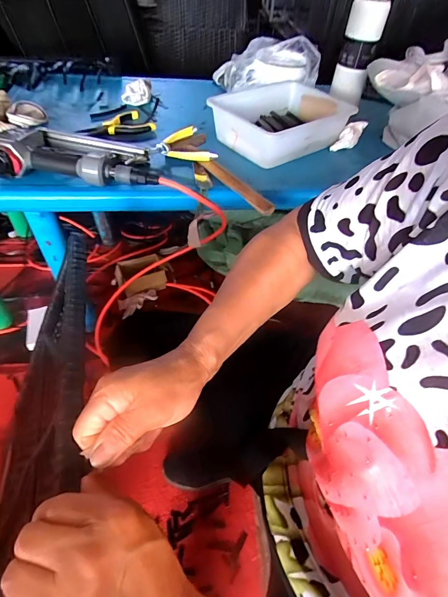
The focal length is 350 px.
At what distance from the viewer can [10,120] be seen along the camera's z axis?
2.388ft

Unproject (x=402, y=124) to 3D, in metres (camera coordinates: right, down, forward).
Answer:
(0.375, -0.366, 0.742)

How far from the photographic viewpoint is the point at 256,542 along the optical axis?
704 mm

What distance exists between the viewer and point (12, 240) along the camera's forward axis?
1.230 m

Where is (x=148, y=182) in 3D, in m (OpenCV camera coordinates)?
(-0.130, -0.200, 0.607)

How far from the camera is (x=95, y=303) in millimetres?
1115

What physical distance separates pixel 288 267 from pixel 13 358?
2.840 feet

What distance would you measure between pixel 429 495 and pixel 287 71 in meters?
0.995

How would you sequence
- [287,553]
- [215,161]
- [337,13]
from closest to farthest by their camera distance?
[287,553], [215,161], [337,13]

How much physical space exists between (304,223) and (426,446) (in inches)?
8.48

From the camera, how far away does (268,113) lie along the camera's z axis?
824mm

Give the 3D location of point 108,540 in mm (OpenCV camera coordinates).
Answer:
(-66, 138, 202)

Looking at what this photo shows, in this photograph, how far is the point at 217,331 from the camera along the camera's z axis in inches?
11.75

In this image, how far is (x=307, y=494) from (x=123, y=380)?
0.197 meters

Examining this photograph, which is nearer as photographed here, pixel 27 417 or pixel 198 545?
pixel 27 417

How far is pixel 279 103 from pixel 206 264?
0.542 metres

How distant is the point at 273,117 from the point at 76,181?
0.482 m

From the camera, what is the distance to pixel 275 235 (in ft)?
1.163

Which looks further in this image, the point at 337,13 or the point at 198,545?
the point at 337,13

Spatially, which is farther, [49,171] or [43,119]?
[43,119]

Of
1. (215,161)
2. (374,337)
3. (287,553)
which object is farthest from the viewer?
(215,161)

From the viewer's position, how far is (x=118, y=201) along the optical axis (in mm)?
620

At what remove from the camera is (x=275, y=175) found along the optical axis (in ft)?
2.272
